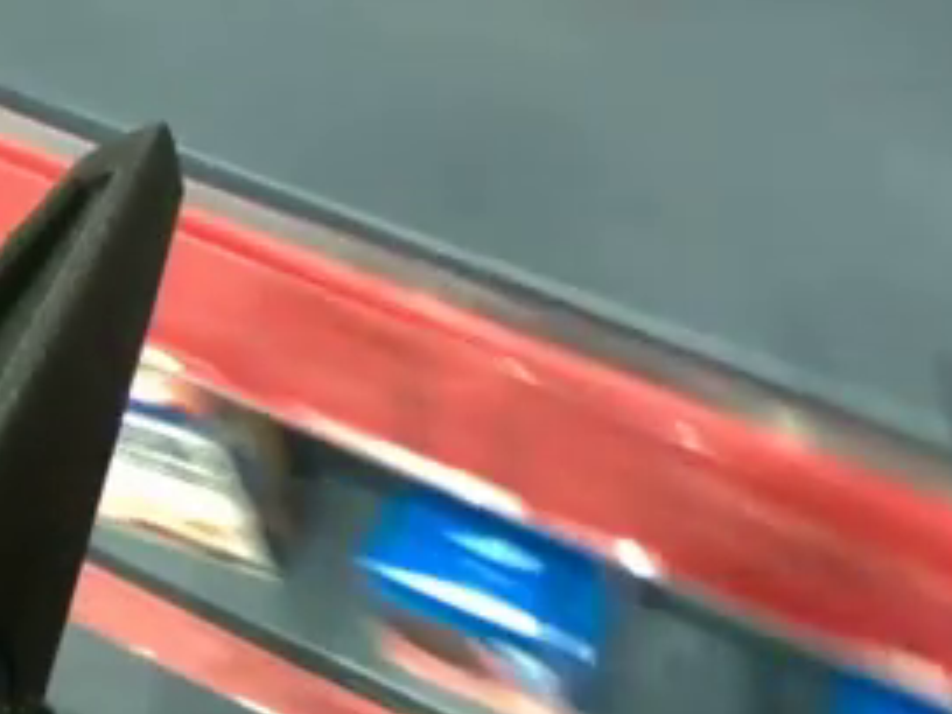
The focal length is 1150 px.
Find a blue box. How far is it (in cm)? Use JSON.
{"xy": [491, 600], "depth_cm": 44.2}
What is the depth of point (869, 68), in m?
0.26
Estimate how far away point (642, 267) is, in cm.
22.8
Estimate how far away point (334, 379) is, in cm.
23.3
